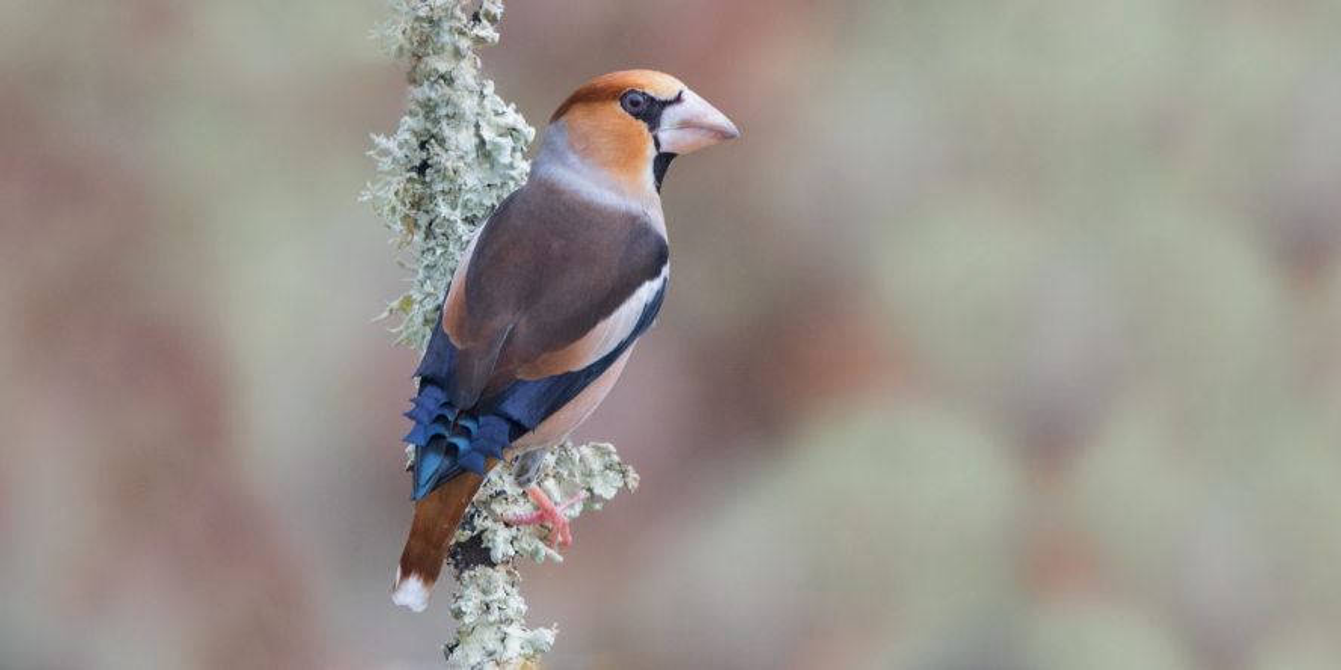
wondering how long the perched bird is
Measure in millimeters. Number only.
168
